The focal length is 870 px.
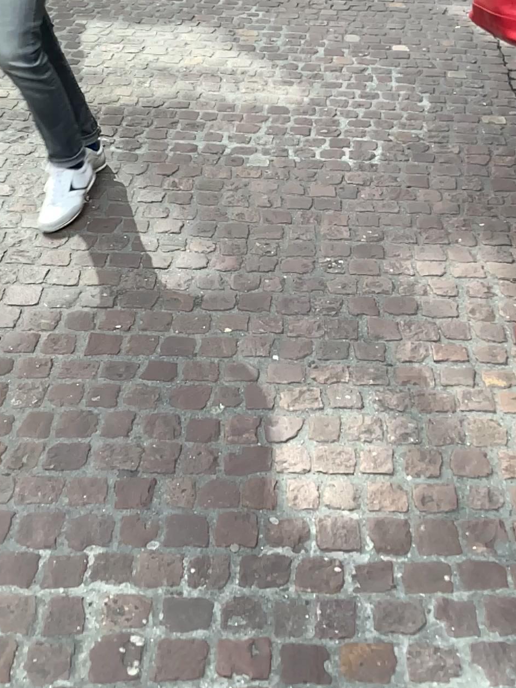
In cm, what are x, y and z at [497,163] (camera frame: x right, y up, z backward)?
(90, 68, -320)

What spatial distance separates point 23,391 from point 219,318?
56 centimetres

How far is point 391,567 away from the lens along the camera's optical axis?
1.76 meters

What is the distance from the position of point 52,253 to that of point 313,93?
5.17ft

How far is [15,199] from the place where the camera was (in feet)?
9.67

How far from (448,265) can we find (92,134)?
130cm

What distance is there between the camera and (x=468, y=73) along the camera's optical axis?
392 centimetres

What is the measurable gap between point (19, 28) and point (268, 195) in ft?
3.18

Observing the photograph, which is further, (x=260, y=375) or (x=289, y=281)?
(x=289, y=281)

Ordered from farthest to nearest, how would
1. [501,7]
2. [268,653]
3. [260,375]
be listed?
[260,375], [501,7], [268,653]

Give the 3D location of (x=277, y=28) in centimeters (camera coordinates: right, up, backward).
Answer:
(10, 164, -439)

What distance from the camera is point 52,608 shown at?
1.69 metres

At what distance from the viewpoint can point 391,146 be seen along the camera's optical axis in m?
3.30

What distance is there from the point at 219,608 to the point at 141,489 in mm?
347

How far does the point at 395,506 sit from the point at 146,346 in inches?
31.7

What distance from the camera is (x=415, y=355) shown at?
7.49ft

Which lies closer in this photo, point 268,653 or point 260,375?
point 268,653

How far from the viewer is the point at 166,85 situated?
12.4 ft

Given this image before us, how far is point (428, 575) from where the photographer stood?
1741 millimetres

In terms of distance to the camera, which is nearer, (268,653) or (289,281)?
(268,653)

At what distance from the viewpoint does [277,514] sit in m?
1.87

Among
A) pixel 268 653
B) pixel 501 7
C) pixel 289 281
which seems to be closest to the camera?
pixel 268 653

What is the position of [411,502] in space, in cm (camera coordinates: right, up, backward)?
(33, -34, -189)
